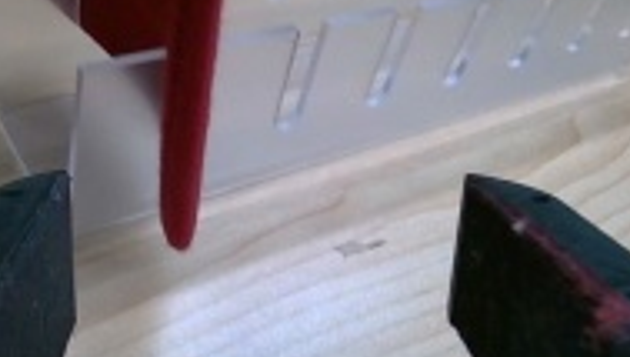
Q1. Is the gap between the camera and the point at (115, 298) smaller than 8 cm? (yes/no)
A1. no

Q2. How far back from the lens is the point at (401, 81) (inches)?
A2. approx. 10 in

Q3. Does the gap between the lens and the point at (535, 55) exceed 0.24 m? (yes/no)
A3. yes

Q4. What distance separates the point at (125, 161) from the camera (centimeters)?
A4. approx. 20 cm

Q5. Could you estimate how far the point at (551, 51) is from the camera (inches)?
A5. approx. 12 in

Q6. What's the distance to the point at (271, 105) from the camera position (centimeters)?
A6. approx. 22 cm

